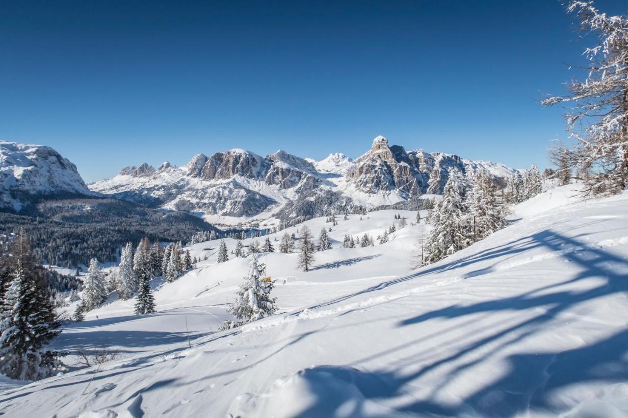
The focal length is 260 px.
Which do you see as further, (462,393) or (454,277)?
(454,277)

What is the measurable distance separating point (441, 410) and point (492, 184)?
2986cm

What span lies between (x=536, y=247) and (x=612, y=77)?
185 inches

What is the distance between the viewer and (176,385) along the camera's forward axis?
404 centimetres

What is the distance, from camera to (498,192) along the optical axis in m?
28.1

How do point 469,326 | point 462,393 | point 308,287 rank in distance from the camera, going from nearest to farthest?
point 462,393 → point 469,326 → point 308,287

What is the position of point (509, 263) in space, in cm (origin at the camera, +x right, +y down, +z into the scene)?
(511, 144, 683)

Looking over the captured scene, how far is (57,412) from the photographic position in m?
4.13

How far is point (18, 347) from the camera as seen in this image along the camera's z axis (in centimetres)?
1116

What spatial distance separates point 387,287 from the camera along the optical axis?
29.4ft

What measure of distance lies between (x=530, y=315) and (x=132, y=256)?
3279 inches

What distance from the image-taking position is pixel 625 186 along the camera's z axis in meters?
8.01

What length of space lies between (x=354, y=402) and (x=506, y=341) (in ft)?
6.98

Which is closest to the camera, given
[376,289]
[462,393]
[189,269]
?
[462,393]

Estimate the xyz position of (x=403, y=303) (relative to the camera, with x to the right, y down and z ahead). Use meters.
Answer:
(1.89, 2.00, 5.54)

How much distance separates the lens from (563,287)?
14.3ft

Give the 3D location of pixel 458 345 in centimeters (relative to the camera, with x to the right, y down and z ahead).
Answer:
(183, 173, 331)

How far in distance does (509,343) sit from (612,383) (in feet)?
3.12

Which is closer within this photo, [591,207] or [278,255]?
[591,207]

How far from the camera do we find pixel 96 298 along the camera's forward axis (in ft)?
171

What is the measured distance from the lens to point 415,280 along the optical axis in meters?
8.54

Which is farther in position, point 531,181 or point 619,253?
point 531,181

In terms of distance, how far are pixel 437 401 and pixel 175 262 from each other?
61.7 m
